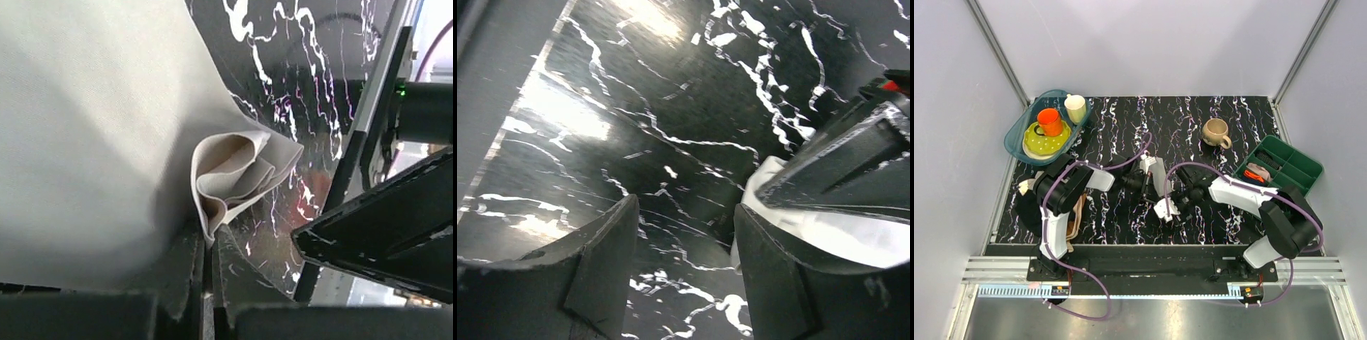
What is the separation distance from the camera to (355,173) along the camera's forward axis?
0.368 meters

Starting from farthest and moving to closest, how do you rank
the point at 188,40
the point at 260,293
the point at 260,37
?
the point at 260,37
the point at 188,40
the point at 260,293

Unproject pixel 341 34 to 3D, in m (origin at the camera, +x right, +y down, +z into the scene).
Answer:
(0.077, -0.092, 0.276)

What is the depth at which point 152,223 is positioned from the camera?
12.6 centimetres

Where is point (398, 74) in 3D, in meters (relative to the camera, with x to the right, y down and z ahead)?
(0.180, -0.101, 0.428)

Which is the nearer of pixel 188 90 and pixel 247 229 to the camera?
pixel 188 90

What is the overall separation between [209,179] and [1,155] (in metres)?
0.068

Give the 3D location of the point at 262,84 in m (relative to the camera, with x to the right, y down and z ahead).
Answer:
(0.016, -0.040, 0.188)

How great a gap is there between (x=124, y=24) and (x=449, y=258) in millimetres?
130

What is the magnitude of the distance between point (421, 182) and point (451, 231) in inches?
0.75

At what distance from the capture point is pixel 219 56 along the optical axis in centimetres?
15.4

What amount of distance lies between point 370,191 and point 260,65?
2.96 inches

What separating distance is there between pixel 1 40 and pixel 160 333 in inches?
2.75

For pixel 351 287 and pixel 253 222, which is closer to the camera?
pixel 253 222

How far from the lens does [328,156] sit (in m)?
0.294

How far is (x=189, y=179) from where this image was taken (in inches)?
5.51

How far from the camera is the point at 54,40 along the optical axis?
90mm

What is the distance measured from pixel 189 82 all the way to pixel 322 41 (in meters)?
0.143

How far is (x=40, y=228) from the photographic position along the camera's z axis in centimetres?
9.4

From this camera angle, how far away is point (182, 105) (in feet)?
0.436

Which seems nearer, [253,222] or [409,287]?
[409,287]

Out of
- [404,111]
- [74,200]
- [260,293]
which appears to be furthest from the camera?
[404,111]

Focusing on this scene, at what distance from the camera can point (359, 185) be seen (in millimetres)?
390
